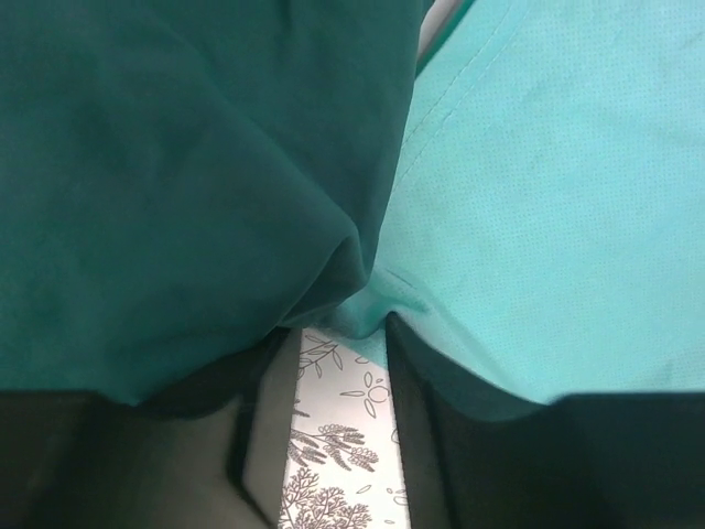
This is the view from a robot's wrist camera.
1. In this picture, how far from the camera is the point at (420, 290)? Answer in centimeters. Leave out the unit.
15.3
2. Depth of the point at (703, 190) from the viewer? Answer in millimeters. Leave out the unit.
151
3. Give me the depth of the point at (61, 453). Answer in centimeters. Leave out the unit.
3.2
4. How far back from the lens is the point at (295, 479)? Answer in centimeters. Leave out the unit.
18.1
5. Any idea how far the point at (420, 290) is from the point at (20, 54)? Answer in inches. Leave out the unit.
5.2
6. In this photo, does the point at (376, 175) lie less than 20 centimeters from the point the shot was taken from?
yes
